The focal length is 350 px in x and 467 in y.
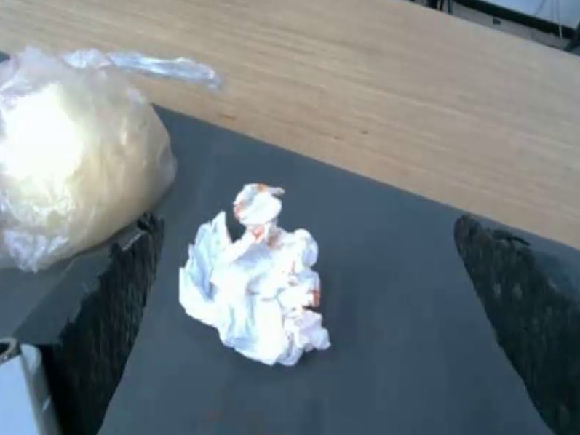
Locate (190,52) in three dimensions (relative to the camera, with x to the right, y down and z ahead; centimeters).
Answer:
(-8.4, -10.4, 30.0)

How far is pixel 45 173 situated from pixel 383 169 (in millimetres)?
212

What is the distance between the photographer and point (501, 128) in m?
0.328

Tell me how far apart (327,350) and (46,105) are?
16.2 cm

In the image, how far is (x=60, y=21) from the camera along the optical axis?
0.292 metres

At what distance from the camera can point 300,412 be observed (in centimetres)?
16.7

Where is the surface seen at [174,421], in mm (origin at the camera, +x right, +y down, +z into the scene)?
(-52, 69, 155)

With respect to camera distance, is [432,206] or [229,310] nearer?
[229,310]

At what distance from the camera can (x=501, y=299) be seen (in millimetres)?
101

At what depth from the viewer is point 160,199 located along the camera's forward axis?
0.212 meters

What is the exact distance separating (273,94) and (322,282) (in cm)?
13.7

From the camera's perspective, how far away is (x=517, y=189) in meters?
0.287

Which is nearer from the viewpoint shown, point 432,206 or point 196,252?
point 196,252

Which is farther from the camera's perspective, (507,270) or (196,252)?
(196,252)

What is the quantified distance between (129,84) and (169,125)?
0.206ft

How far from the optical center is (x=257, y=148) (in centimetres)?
25.0

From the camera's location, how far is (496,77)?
375 millimetres

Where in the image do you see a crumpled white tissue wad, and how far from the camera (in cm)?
[257,280], 17.0 cm
